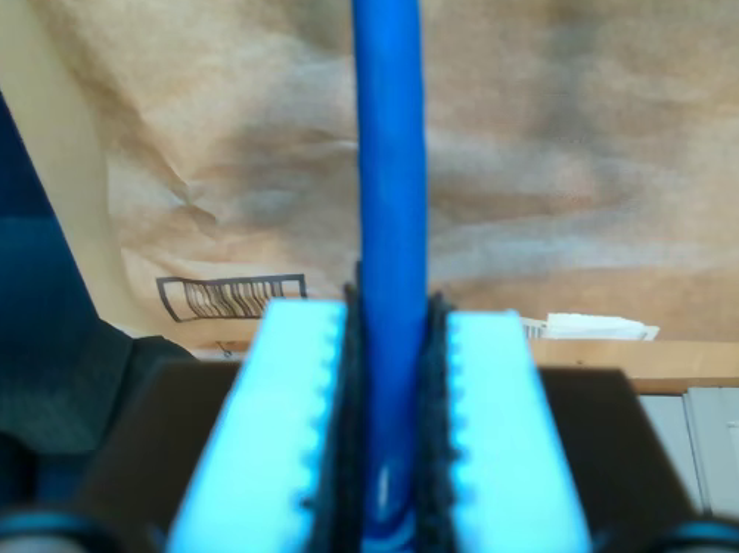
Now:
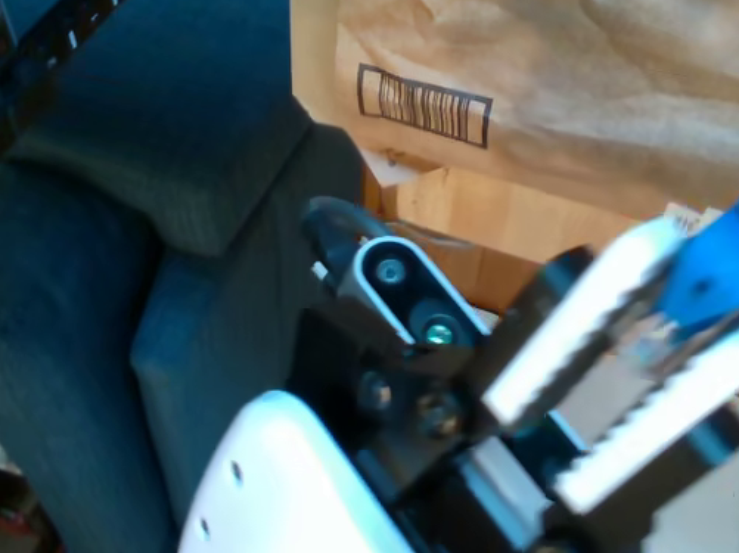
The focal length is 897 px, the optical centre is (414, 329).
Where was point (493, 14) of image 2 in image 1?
[275, 198]
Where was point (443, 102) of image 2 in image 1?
[254, 290]
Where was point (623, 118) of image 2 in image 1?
[437, 258]
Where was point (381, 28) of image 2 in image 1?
[166, 241]
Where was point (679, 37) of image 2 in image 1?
[463, 172]
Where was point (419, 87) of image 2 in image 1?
[226, 284]
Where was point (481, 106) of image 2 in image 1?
[294, 284]
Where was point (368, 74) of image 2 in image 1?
[168, 286]
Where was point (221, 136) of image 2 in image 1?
[61, 329]
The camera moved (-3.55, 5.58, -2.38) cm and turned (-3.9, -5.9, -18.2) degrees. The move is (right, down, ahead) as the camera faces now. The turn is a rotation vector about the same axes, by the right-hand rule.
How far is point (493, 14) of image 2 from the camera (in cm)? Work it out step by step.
Same point in image 1: (275, 198)
Lens distortion: small
Corrected for the turn = (275, 198) rotated by (3.9, 5.9, 18.2) degrees = (423, 114)
Shift in y = 114 - 14 = 100 px
Pixels from centre = 114 - 329 = -215 px
Depth = (focal length * move down - pixels from centre * move ahead) / shift = (897 * 5.58 - (-215) * (-2.38)) / 100 = (5005.26 - 511.7) / 100 = 4493.56 / 100 = 44.9 cm
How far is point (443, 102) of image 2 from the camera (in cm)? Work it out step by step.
Same point in image 1: (254, 290)
Lens distortion: small
Corrected for the turn = (254, 290) rotated by (3.9, 5.9, 18.2) degrees = (375, 197)
Shift in y = 197 - 102 = 95 px
Pixels from centre = 197 - 329 = -132 px
Depth = (focal length * move down - pixels from centre * move ahead) / shift = (897 * 5.58 - (-132) * (-2.38)) / 95 = (5005.26 - 314.16) / 95 = 4691.1 / 95 = 49.4 cm
